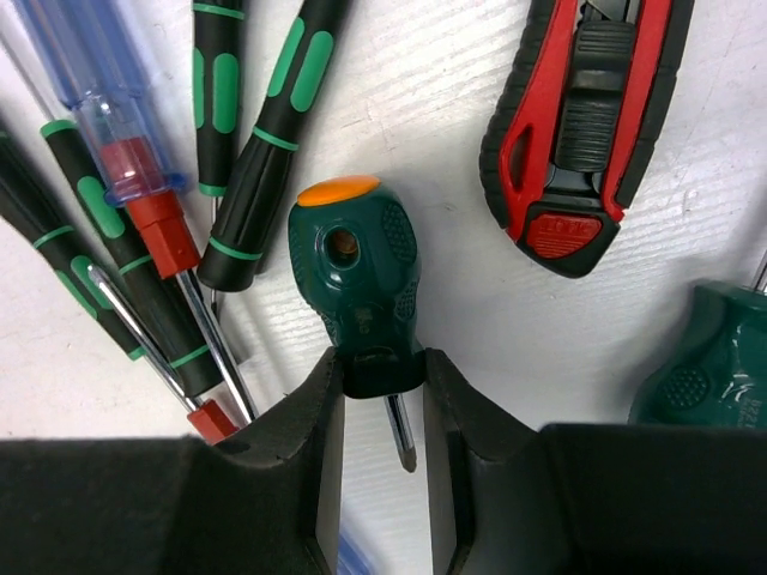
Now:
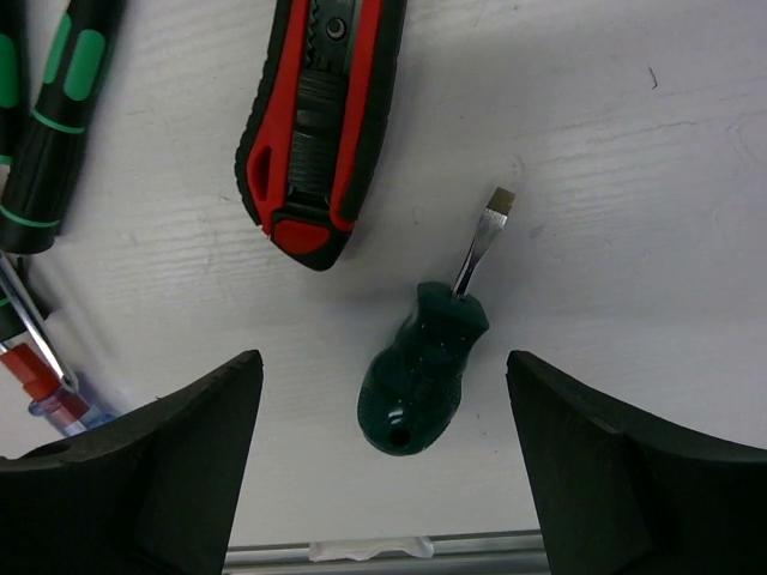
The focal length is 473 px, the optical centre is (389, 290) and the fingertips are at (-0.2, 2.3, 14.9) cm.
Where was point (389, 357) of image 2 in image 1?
[674, 379]
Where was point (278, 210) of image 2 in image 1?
[536, 203]
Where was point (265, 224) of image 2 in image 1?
[516, 223]
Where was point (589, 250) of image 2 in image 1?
out of view
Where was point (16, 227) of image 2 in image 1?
[225, 260]
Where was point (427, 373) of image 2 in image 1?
[750, 393]
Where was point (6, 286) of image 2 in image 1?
[206, 332]
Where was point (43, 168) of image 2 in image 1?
[261, 190]
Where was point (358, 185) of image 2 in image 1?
[640, 160]
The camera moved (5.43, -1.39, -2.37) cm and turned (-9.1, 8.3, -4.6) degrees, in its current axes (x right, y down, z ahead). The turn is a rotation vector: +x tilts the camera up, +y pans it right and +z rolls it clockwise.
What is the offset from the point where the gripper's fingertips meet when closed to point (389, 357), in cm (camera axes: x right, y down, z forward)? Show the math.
Same point in image 1: (674, 379)
Lens distortion: small
Corrected for the turn = (674, 379) rotated by (9.1, -8.3, 4.6) degrees = (579, 317)
Disparity in x = 579 − 389 = 190 px
Pixels from centre = 579 − 389 = 190 px
Depth = (focal length × move right − pixels from centre × move ahead) / disparity = (473 × 5.43 − 190 × (-2.37)) / 190 = (2568.39 − (-450.3)) / 190 = 3018.69 / 190 = 15.9 cm
Right of the camera = (x − centre x) × depth / focal length = (389 − 389) × 15.9 / 473 = 0.0 cm
Down from the camera = (y − centre y) × depth / focal length = (357 − 290) × 15.9 / 473 = 2.3 cm
From the fingertips = (right, down, depth) − fingertips = (0.0, 2.3, 15.9) − (-0.2, 2.3, 14.9) = (0.2, 0.0, 1.0) cm
Would closing now pinch that exact spot? maybe
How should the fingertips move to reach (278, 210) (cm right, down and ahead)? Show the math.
Same point in image 1: (536, 203)
Lens distortion: small
Corrected for the turn = (536, 203) rotated by (9.1, -8.3, 4.6) degrees = (477, 137)
Disparity in x = 477 − 278 = 199 px
Pixels from centre = 477 − 389 = 88 px
Depth = (focal length × move right − pixels from centre × move ahead) / disparity = (473 × 5.43 − 88 × (-2.37)) / 199 = (2568.39 − (-208.56)) / 199 = 2776.95 / 199 = 14.0 cm
Right of the camera = (x − centre x) × depth / focal length = (278 − 389) × 14.0 / 473 = -3.3 cm
Down from the camera = (y − centre y) × depth / focal length = (210 − 290) × 14.0 / 473 = -2.4 cm
From the fingertips = (right, down, depth) − fingertips = (-3.3, -2.4, 14.0) − (-0.2, 2.3, 14.9) = (-3.1, -4.7, -0.9) cm
Would closing now pinch that exact spot? no
